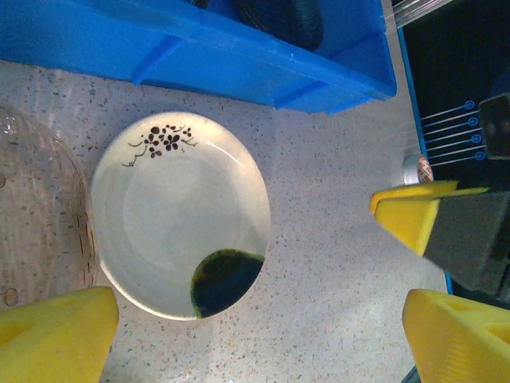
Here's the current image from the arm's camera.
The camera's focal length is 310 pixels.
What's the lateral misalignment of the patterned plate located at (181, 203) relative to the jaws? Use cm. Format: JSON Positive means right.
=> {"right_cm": -6.1}
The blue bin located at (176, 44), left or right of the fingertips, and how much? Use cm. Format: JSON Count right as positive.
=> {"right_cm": -4.6}
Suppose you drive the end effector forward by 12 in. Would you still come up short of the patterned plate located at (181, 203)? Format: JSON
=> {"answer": false}
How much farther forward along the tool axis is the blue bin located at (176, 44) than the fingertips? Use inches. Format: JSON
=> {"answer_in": 4.7}
